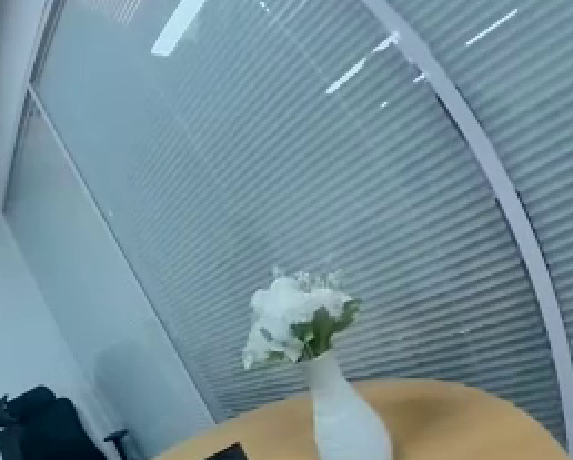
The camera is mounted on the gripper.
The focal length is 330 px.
Is the spot at column 369, row 130 nearer the camera than the spot at column 23, row 443, or is it the reverse? -> The spot at column 369, row 130
Judging from the image, how far is the spot at column 214, row 436 from the spot at column 380, row 436 (cm)? -> 56.0 centimetres
From the spot at column 329, row 198, how far is the spot at column 52, row 18 (cm)? -> 127.2 centimetres
